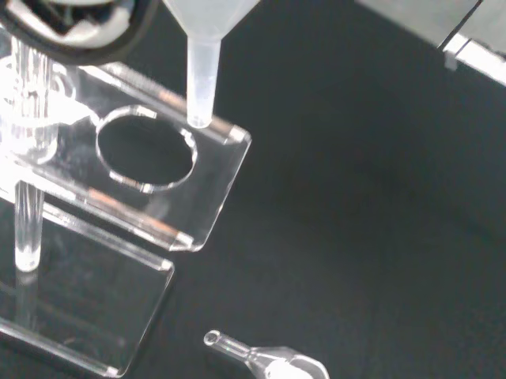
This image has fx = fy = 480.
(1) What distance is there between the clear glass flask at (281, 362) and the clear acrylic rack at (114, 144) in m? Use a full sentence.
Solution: The distance from the clear glass flask at (281, 362) to the clear acrylic rack at (114, 144) is 0.240 m.
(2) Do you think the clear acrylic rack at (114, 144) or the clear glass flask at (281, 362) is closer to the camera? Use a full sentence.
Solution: Of the clear acrylic rack at (114, 144) and the clear glass flask at (281, 362), the camera is closer to the clear glass flask.
